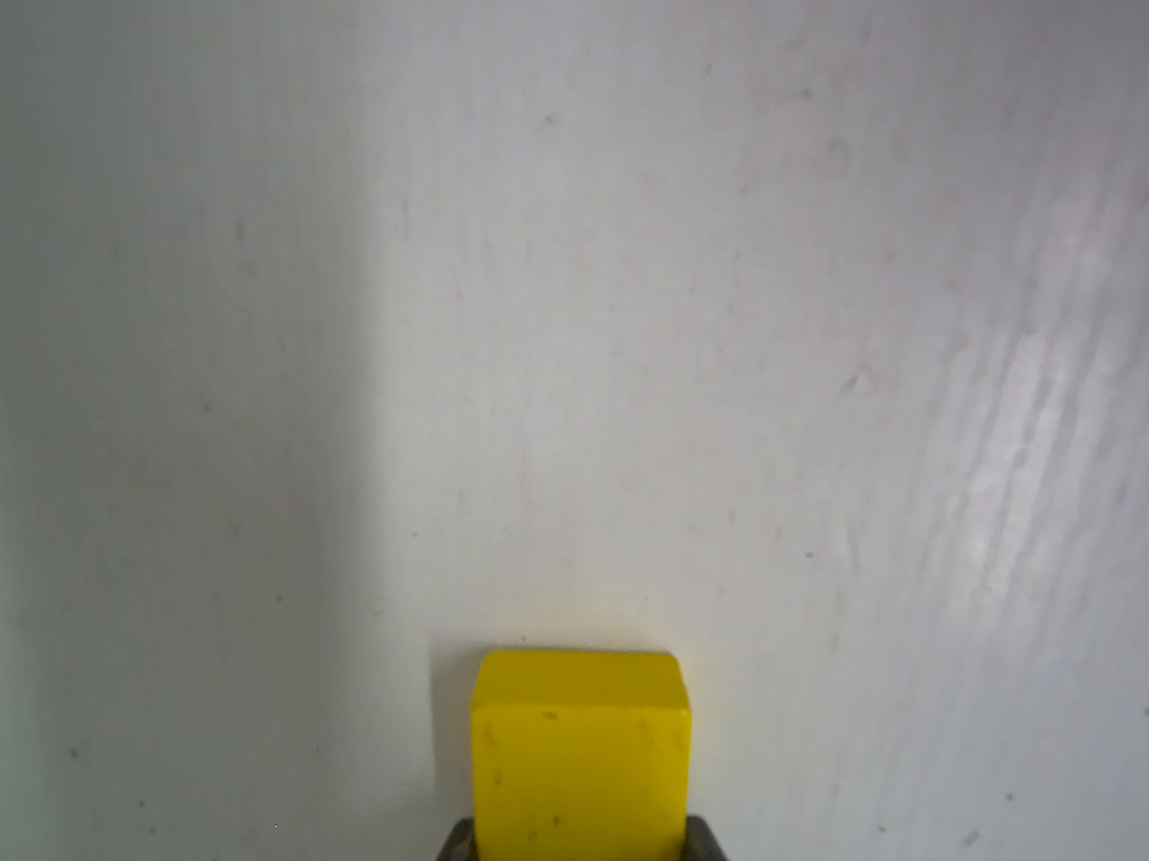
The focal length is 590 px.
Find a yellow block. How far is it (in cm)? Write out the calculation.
Pixel: (579, 720)
Edges: (478, 847), (680, 847)
Size in pixels = 680 - 478 = 202 px
True size ≈ 2.9 cm
Depth = focal length · true size / size in pixels = 590 · 2.9 / 202 = 8.5 cm
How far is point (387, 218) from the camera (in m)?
0.078
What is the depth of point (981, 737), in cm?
8.8
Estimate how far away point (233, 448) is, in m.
0.090
